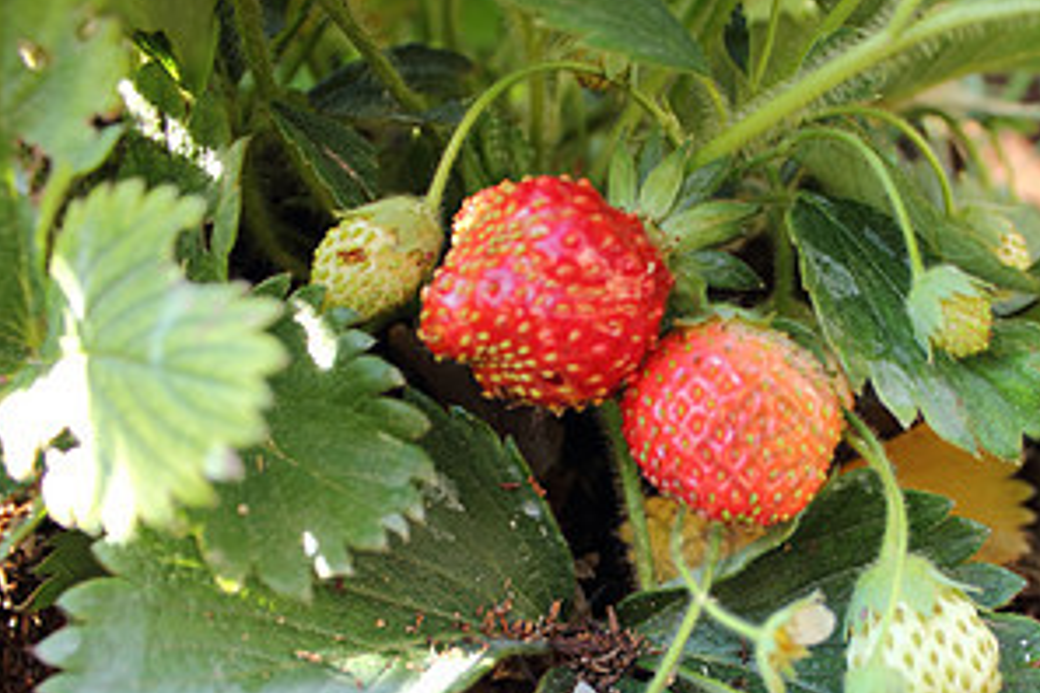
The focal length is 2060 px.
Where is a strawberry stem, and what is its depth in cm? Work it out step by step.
Location: (505, 85)
Edges: (442, 152), (632, 85)
Apparent span = sqrt((632 - 442)**2 + (152 - 85)**2) = 201 px
Real span ~ 2.4 cm
Distance = focal length * real span / apparent span = 2060 * 2.4 / 201 = 24.6 cm
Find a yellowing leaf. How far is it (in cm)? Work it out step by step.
Location: (968, 488)
Edges: (898, 435), (1027, 537)
Apparent span = sqrt((1027 - 898)**2 + (537 - 435)**2) = 164 px
Real span ~ 2.4 cm
Distance = focal length * real span / apparent span = 2060 * 2.4 / 164 = 30.1 cm
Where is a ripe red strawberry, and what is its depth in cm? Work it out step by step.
Location: (548, 292)
Edges: (428, 285), (663, 306)
Apparent span = sqrt((663 - 428)**2 + (306 - 285)**2) = 236 px
Real span ~ 2.7 cm
Distance = focal length * real span / apparent span = 2060 * 2.7 / 236 = 23.6 cm
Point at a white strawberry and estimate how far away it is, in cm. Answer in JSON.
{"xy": [919, 663], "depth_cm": 22.7}
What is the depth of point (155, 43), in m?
0.244
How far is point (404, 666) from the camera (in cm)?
23.5
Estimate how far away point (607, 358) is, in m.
0.236
